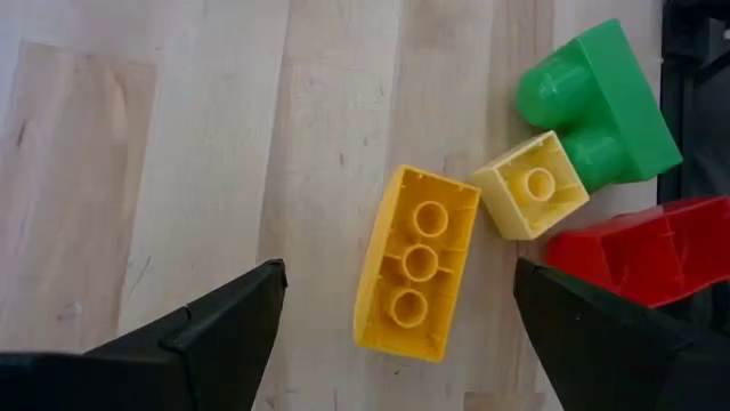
Suppose this picture is shown in an ordinary, unmirrored preview. Does the green brick located at (602, 97) appear on the right or left side of the long yellow brick located at (416, 263)?
Right.

Suppose the green brick located at (602, 97) is to be moved into the long yellow brick located at (416, 263)'s column of the photo. Is the needed shift toward the left?
Yes.

If the small yellow brick located at (533, 184) were moved to the opposite side of the gripper, would it then be to the left of the gripper from the camera's view?
Yes.

For the longest reach from an image edge to the small yellow brick located at (533, 184), should the arm enter from the right or left edge?
Left.

